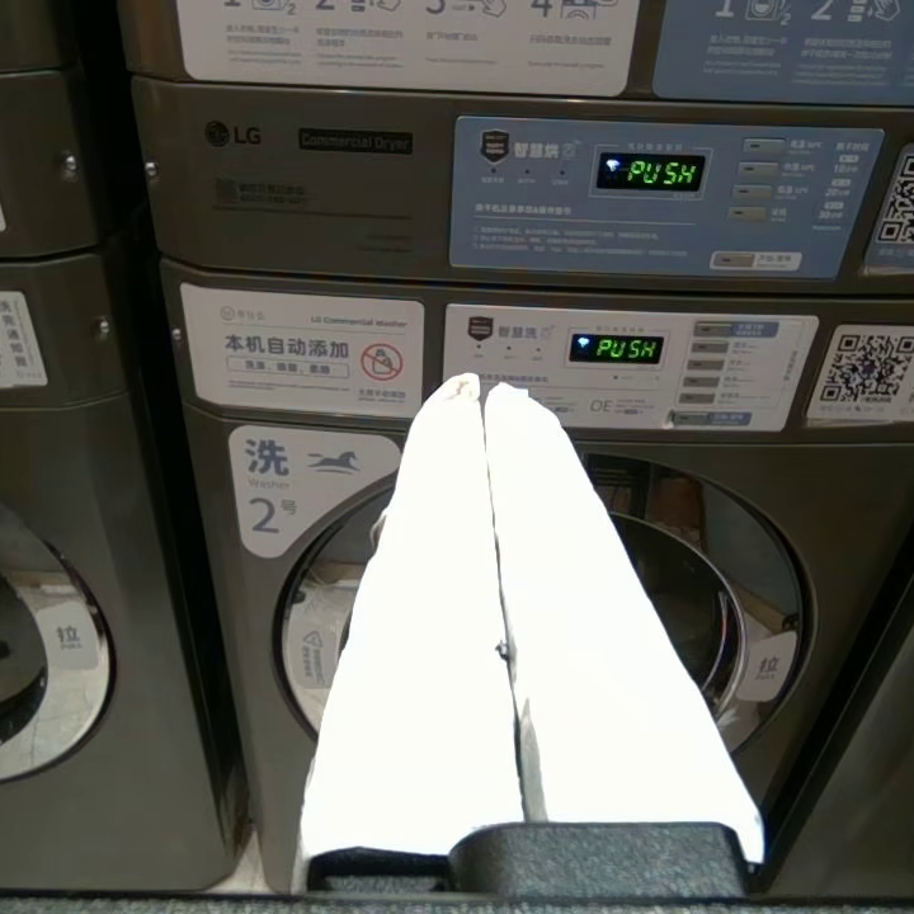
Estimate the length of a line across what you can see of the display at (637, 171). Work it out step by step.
Physical size ≈ 7.0 cm
Edge pixels: (598, 170), (702, 173)
Size in pixels = √((702 − 598)² + (173 − 170)²) = 104 px
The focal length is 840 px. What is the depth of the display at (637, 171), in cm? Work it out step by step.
Distance = focal length × physical size / size in pixels = 840 × 7.0 / 104 = 56.5 cm
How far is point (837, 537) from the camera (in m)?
0.761
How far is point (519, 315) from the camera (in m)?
0.625
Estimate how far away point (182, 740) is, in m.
1.012
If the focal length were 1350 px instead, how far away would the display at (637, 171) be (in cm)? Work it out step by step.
Distance = focal length × physical size / size in pixels = 1350 × 7.0 / 104 = 90.9 cm
